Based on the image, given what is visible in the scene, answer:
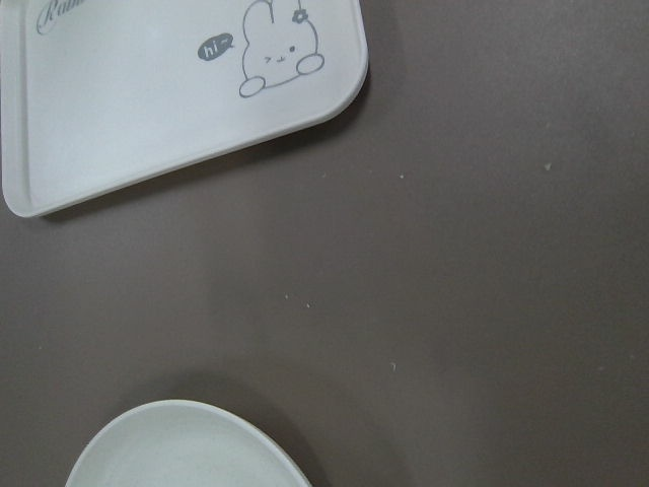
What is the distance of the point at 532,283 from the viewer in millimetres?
224

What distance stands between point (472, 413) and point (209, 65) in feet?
0.879

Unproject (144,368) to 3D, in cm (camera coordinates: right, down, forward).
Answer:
(-12.1, 8.5, 31.2)

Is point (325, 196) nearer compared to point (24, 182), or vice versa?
point (325, 196)

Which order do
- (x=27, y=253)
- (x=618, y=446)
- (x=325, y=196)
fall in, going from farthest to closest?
(x=27, y=253), (x=325, y=196), (x=618, y=446)

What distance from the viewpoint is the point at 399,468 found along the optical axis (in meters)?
0.239

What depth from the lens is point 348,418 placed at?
0.828 feet

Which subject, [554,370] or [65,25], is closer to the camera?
[554,370]

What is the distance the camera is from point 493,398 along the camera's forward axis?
225 mm

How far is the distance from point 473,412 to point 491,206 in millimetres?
102

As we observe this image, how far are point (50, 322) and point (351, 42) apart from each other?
0.972ft

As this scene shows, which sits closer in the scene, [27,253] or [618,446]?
[618,446]

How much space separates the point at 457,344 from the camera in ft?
0.769

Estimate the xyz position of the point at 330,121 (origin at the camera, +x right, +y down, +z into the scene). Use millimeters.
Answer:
(3, -71, 277)

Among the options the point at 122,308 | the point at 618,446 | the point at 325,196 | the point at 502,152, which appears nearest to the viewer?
the point at 618,446

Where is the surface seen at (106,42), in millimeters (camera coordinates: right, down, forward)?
(-170, -155, 363)

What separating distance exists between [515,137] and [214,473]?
0.251 m

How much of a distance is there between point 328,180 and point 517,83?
11.1cm

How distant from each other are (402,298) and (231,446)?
0.428 ft

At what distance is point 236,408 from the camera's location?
0.281m

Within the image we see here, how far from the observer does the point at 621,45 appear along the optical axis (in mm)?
220

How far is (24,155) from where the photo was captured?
387mm

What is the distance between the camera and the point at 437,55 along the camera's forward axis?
0.838ft
